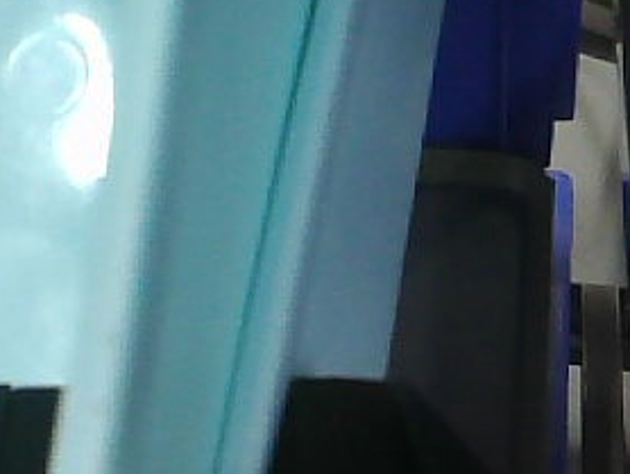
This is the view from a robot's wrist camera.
Query: Measured from the camera, is the spot at <481, 162> farther than the spot at <424, 436>?
Result: Yes
Query: Checking: how far is the spot at <524, 28> from my camera right now? I need it in mm.
Result: 544mm
Query: When you look at this picture and think about how far things are from the camera, which would you say is nearer, the spot at <112, 39> or the spot at <245, 261>?
Result: The spot at <245, 261>
Query: Estimate the camera's range to the spot at <313, 148>. I need it in mm.
Result: 106mm
Query: depth from camera for the spot at <7, 357>
I need it in mm.
Result: 189mm
Query: Between the spot at <524, 28> and the spot at <313, 148>, how far is it? I need it in mm.
Result: 459mm
